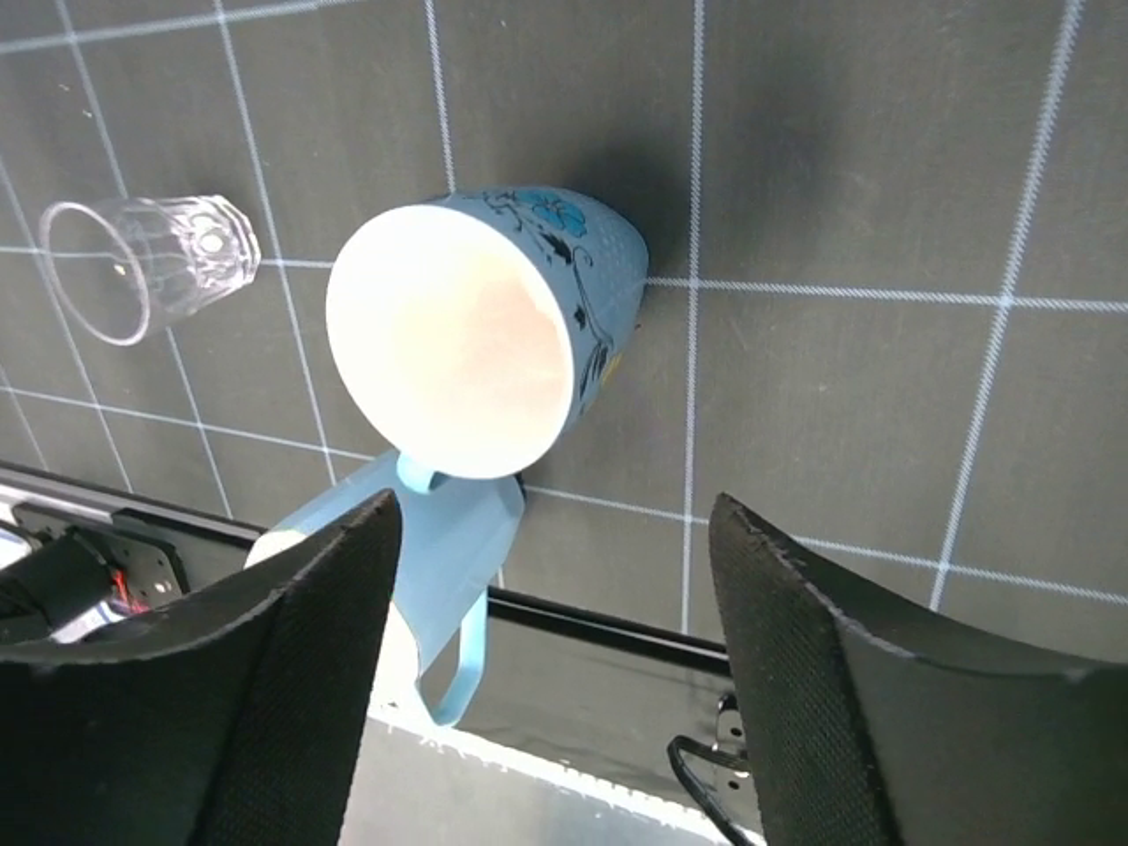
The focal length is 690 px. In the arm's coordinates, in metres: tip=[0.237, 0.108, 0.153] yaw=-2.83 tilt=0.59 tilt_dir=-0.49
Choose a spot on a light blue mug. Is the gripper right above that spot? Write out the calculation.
Light blue mug: at (483, 307)
Where the gripper would land: (718, 319)
Error right in the picture ≈ -0.051 m
Error up in the picture ≈ 0.022 m
Picture right, in the arm's axes = (cos(yaw), sin(yaw)) = (cos(-2.83), sin(-2.83)) = (-0.952, -0.307)
Picture up, in the arm's axes = (-sin(yaw), cos(yaw)) = (0.307, -0.952)
Move = error right × picture right + error up × picture up = -0.051 × (-0.952, -0.307) + 0.022 × (0.307, -0.952) = (0.055, -0.005) m
Goal = tip + move = (0.237, 0.108) + (0.055, -0.005) = (0.292, 0.103) m
Length of the move = √(0.055² + (-0.005)²) = 0.055 m
Lined up (within 0.02 m)? 0.055 ≥ 0.02, so no
